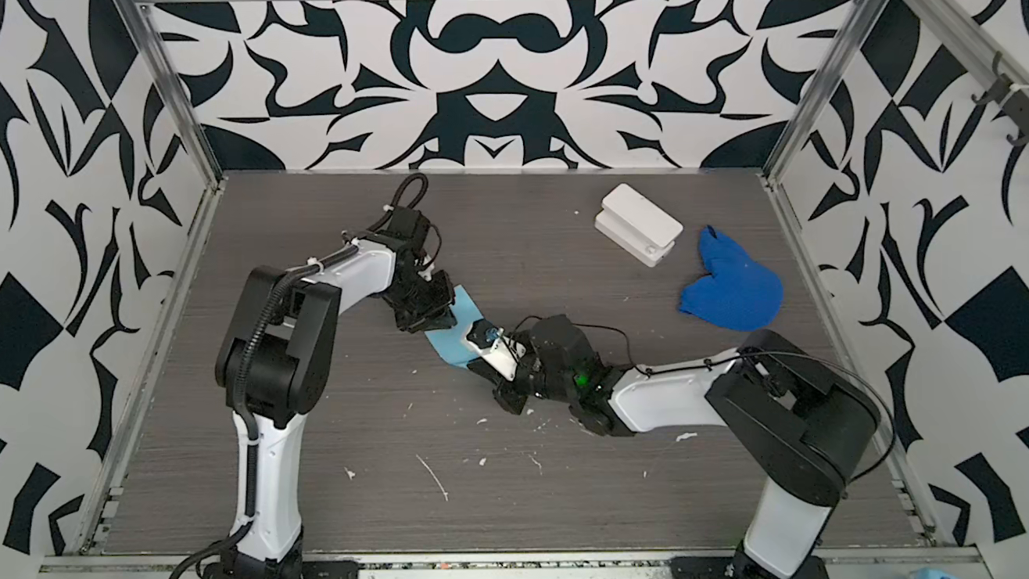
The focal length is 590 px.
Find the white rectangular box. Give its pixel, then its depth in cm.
(639, 227), 107.1 cm
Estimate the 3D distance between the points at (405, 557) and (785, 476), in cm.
50.9
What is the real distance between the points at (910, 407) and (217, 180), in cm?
132.4
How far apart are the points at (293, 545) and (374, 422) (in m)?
0.253
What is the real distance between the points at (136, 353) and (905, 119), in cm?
131.7
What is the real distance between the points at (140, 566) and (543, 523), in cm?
54.0
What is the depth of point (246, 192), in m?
1.244
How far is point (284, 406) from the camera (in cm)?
55.6
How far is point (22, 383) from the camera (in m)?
0.751
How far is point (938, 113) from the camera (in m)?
0.852
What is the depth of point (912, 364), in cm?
90.9
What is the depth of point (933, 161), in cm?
86.1
